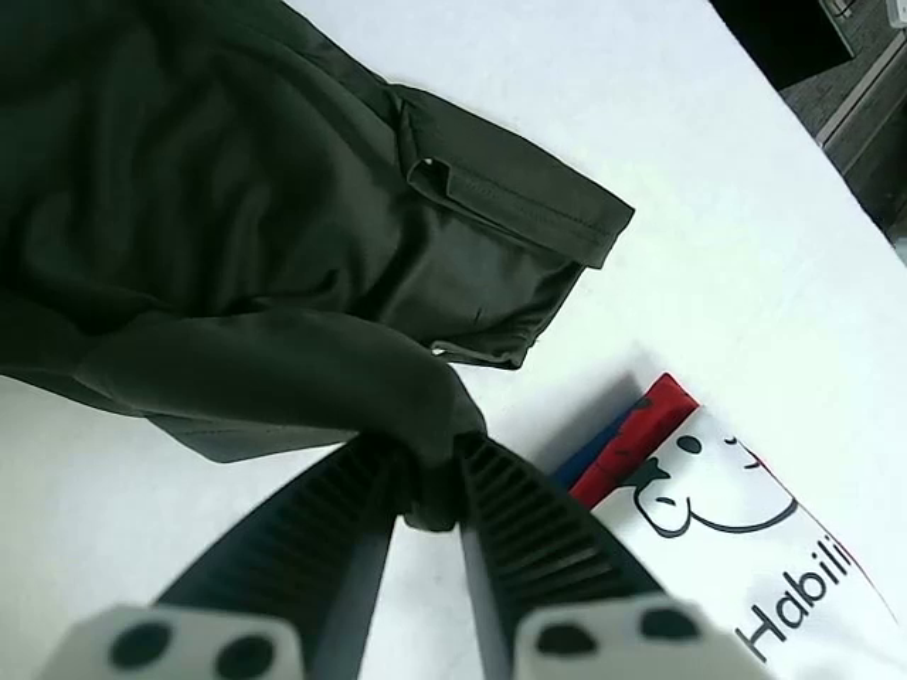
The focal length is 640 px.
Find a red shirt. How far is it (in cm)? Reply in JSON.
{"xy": [645, 432], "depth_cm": 30.7}
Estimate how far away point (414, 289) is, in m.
0.30
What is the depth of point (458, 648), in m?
0.31
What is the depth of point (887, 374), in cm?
40.0
